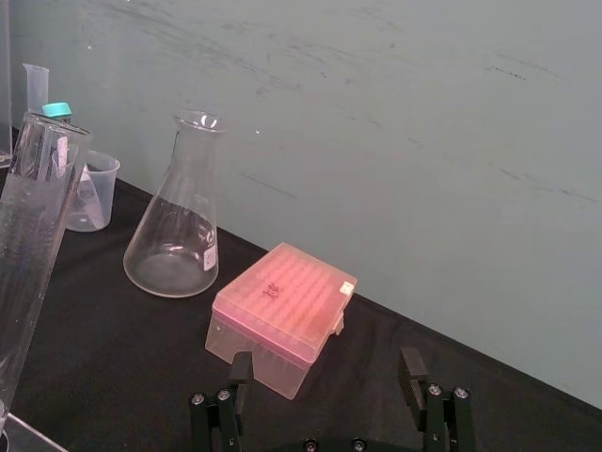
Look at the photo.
1. Let me know the depth of the surface at (33, 228).
11.1 centimeters
2. Give me the range from the camera to the surface at (129, 196).
46.4 centimeters
3. distance camera the surface at (510, 121)
55.5 centimeters
4. I'd like to know the distance between the surface at (371, 66) and the surface at (460, 225).
30.3 centimeters
5. Could you estimate how far the surface at (435, 352) is from the camera?
38.5 centimeters
